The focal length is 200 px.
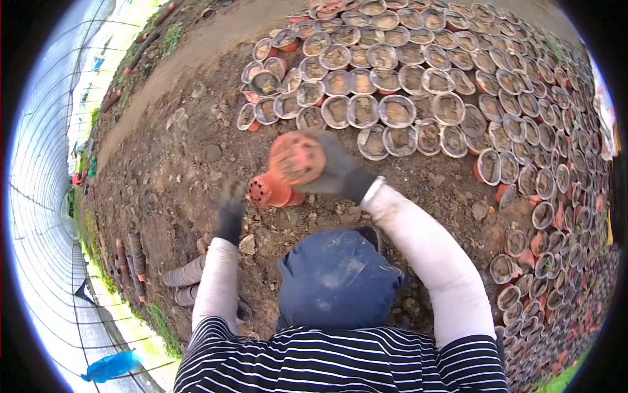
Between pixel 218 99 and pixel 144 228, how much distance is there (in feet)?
3.854

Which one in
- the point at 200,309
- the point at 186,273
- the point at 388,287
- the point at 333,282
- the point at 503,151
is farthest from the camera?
the point at 186,273

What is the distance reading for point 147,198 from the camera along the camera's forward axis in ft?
3.117

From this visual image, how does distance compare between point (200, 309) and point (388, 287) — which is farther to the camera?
point (200, 309)

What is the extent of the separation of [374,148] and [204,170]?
0.699 meters

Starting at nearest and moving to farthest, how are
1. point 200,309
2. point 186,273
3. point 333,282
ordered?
1. point 333,282
2. point 200,309
3. point 186,273

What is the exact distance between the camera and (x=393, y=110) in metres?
0.505

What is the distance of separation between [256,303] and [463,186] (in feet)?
3.055

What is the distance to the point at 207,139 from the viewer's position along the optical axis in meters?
0.723

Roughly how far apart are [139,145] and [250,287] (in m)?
1.320

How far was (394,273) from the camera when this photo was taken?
234mm

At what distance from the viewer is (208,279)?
1.068 ft

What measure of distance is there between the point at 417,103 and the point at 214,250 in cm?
64.1

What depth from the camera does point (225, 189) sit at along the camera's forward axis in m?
0.446

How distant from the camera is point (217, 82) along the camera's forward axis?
0.701 meters

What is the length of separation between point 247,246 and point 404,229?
1.978 ft

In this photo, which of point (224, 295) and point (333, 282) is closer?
point (333, 282)

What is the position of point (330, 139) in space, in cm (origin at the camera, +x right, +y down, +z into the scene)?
(2.0, -9.8, 30.9)

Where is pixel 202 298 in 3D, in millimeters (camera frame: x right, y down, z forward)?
(-219, 183, 304)

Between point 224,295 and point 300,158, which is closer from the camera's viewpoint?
point 300,158

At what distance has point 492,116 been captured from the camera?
39.0 cm

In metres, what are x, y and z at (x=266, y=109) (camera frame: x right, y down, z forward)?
(-0.175, -0.314, 0.624)

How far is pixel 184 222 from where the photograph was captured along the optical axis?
85.3 cm
